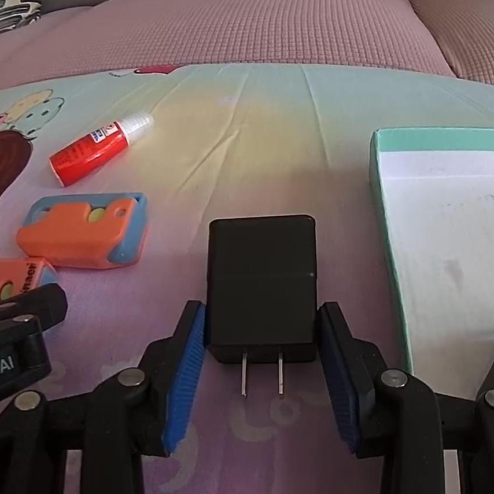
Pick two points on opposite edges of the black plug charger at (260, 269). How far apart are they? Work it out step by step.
Real size ≈ 5.4 cm
Edges: (260, 217), (260, 363)
Size in the image = 363 − 217 = 146 px
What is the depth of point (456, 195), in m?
0.162
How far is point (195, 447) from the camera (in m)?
0.107
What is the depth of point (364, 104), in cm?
22.7
